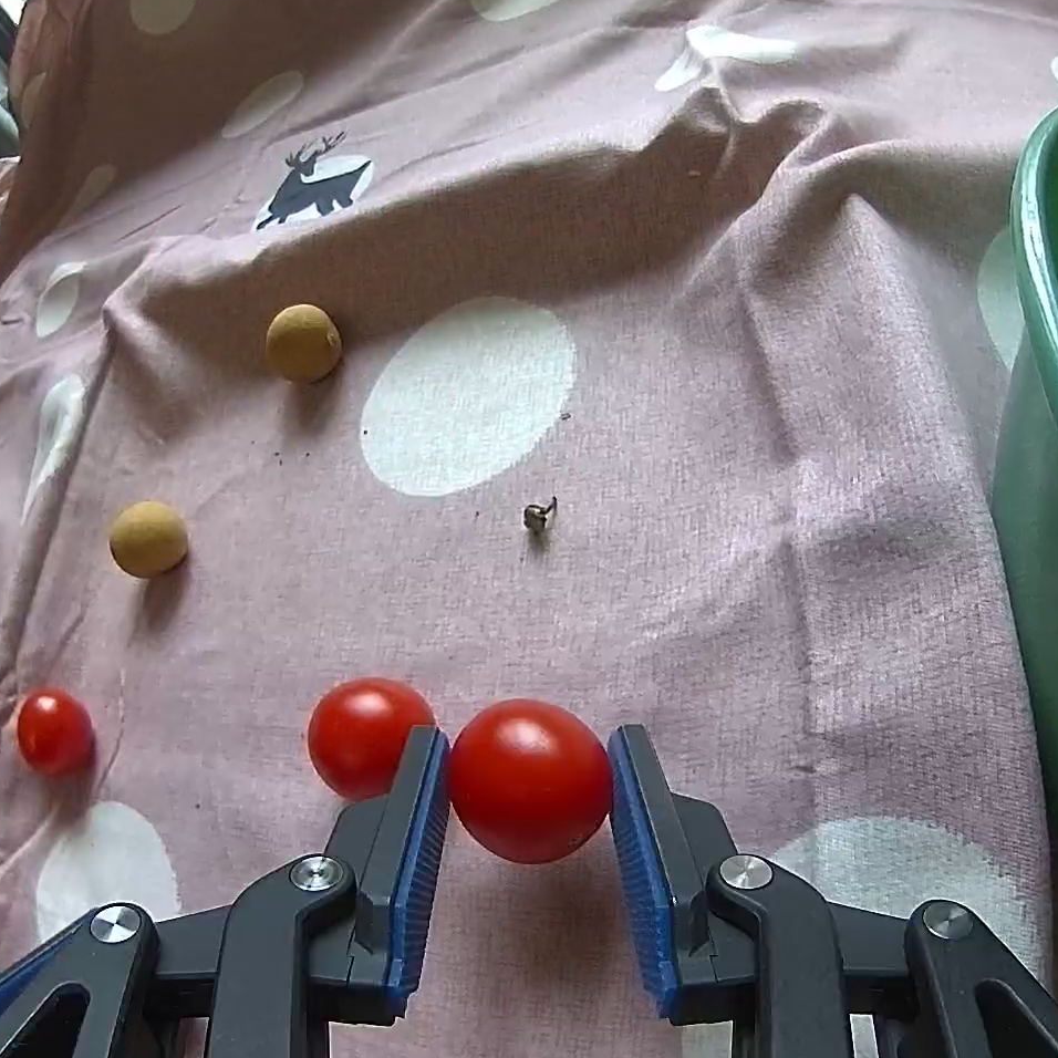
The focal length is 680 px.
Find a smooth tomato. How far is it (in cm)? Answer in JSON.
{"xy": [529, 777], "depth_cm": 11.0}
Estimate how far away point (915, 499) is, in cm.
10.6
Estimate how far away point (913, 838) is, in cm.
9.0
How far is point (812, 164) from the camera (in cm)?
14.2
